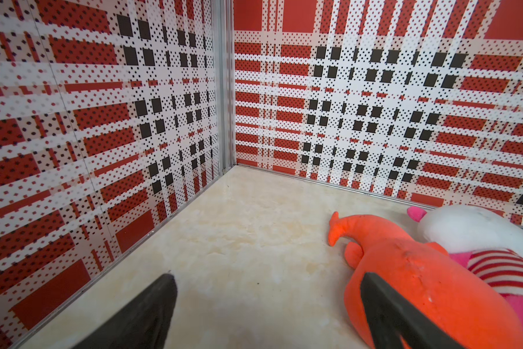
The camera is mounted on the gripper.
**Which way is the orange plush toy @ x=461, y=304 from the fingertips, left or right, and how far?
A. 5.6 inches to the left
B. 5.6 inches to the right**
B

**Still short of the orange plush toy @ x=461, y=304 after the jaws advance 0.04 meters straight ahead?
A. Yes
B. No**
B

